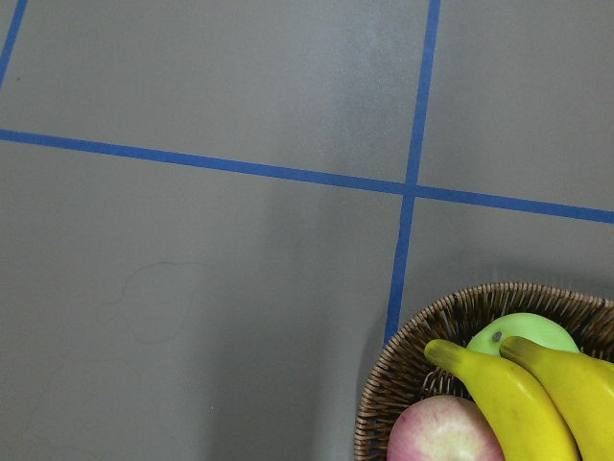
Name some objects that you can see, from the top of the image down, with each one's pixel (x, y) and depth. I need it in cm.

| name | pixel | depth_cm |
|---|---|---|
| green apple | [542, 330] | 29.3 |
| brown wicker basket | [401, 376] | 33.2 |
| yellow banana | [580, 386] | 23.4 |
| yellow banana | [527, 424] | 24.3 |
| pink apple | [444, 427] | 27.5 |

